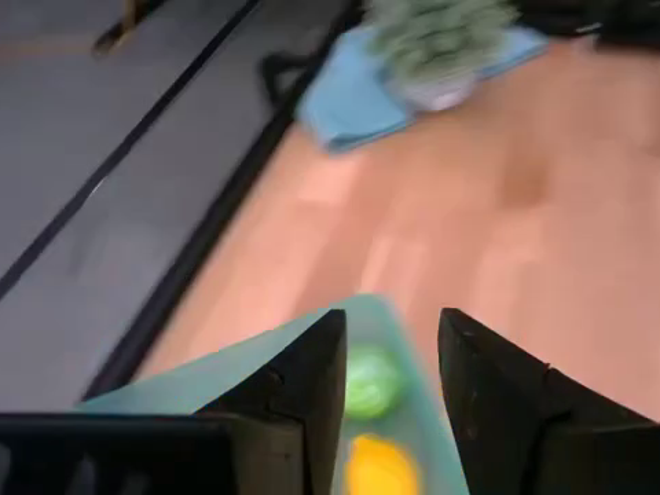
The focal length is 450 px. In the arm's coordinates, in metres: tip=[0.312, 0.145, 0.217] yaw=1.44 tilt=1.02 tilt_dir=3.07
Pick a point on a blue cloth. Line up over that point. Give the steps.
Blue cloth: pixel (351, 102)
Spot straight below the gripper: below the image
Error right in the image ≈ -0.036 m
Error up in the image ≈ 0.405 m
Image right, in the arm's axes = (cos(yaw), sin(yaw)) = (cos(1.44), sin(1.44)) = (0.130, 0.991)
Image up, in the arm's axes = (-sin(yaw), cos(yaw)) = (-0.991, 0.130)
Move = error right × image right + error up × image up = -0.036 × (0.130, 0.991) + 0.405 × (-0.991, 0.130) = (-0.406, 0.017) m
Target = tip + move = (0.312, 0.145) + (-0.406, 0.017) = (-0.094, 0.162) m
Distance to move = √((-0.406)² + 0.017²) = 0.406 m
Lined up before moving (within 0.02 m)? 0.406 ≥ 0.02, so no
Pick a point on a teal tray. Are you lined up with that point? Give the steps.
Teal tray: pixel (220, 378)
Spot straight below the gripper: below the image
Error right in the image ≈ -0.126 m
Error up in the image ≈ 0.072 m
Image right, in the arm's axes = (cos(yaw), sin(yaw)) = (cos(1.44), sin(1.44)) = (0.130, 0.991)
Image up, in the arm's axes = (-sin(yaw), cos(yaw)) = (-0.991, 0.130)
Move = error right × image right + error up × image up = -0.126 × (0.130, 0.991) + 0.072 × (-0.991, 0.130) = (-0.088, -0.116) m
Target = tip + move = (0.312, 0.145) + (-0.088, -0.116) = (0.224, 0.029) m
Distance to move = √((-0.088)² + (-0.116)²) = 0.146 m
Lined up (within 0.02 m)? 0.146 ≥ 0.02, so no
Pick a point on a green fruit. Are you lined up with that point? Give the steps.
Green fruit: pixel (371, 381)
Spot straight below the gripper: below the image
Error right in the image ≈ -0.019 m
Error up in the image ≈ 0.063 m
Image right, in the arm's axes = (cos(yaw), sin(yaw)) = (cos(1.44), sin(1.44)) = (0.130, 0.991)
Image up, in the arm's axes = (-sin(yaw), cos(yaw)) = (-0.991, 0.130)
Move = error right × image right + error up × image up = -0.019 × (0.130, 0.991) + 0.063 × (-0.991, 0.130) = (-0.065, -0.011) m
Target = tip + move = (0.312, 0.145) + (-0.065, -0.011) = (0.247, 0.134) m
Distance to move = √((-0.065)² + (-0.011)²) = 0.066 m
Lined up (within 0.02 m)? 0.066 ≥ 0.02, so no
